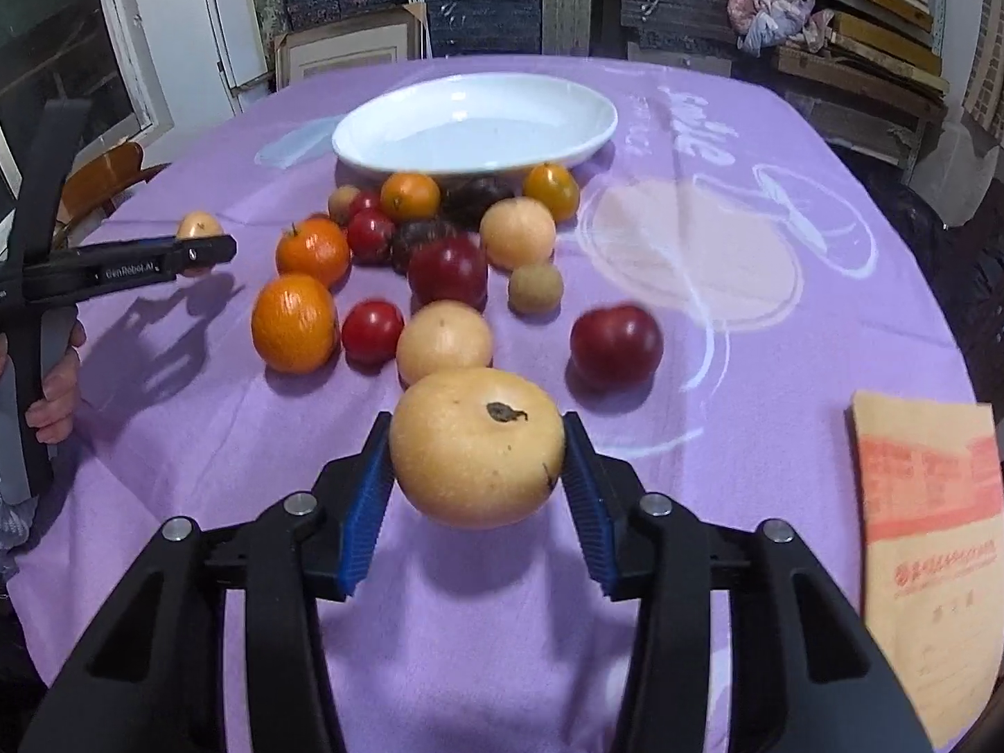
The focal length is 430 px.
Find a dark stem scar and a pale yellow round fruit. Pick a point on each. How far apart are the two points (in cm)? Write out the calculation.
Dark stem scar: pixel (504, 413), depth ~ 10.3 cm
Pale yellow round fruit: pixel (477, 438), depth ~ 9.5 cm
Offset in the image plane ~ 0.8 cm
Depth offset = 10.3 - 9.5 = 0.8 cm
Distance = sqrt(offset in the image plane**2 + depth offset**2) = sqrt(0.8**2 + 0.8**2) = 1.1 cm
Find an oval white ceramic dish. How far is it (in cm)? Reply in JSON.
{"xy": [481, 122], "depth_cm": 40.3}
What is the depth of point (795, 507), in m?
0.131
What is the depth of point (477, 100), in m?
0.435
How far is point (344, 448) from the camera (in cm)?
17.7
